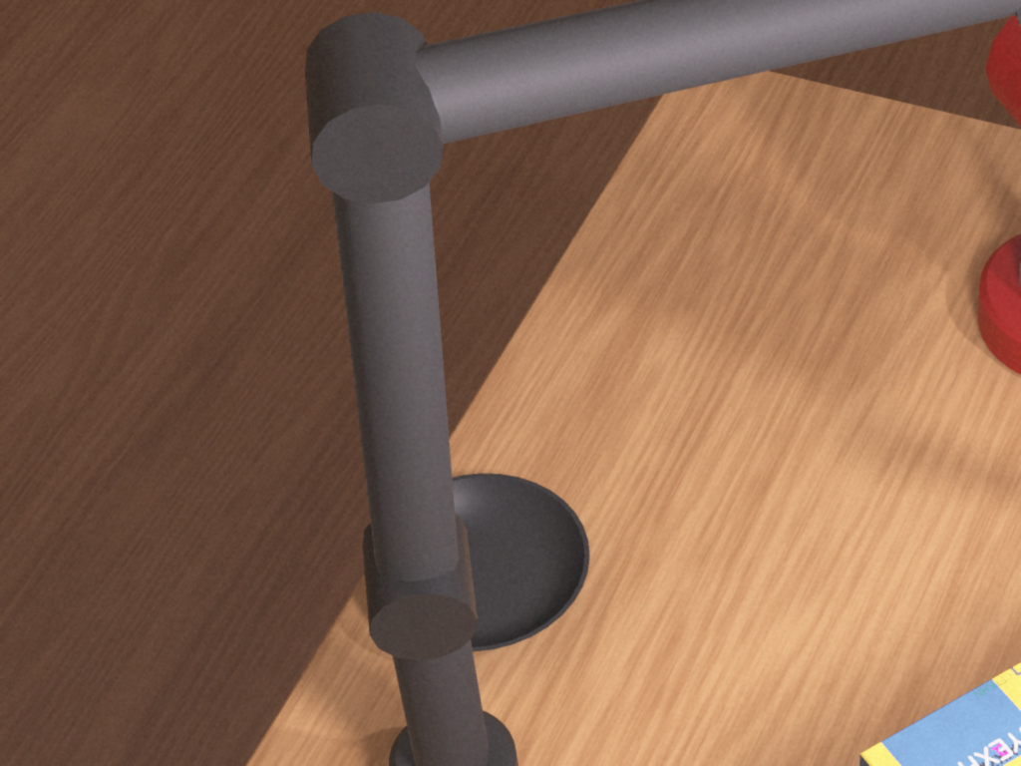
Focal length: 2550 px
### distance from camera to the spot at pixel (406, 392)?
1.12 meters

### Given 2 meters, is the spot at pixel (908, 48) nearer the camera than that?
nope

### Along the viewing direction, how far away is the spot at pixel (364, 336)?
1.09 meters

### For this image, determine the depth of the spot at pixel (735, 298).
1.61 meters

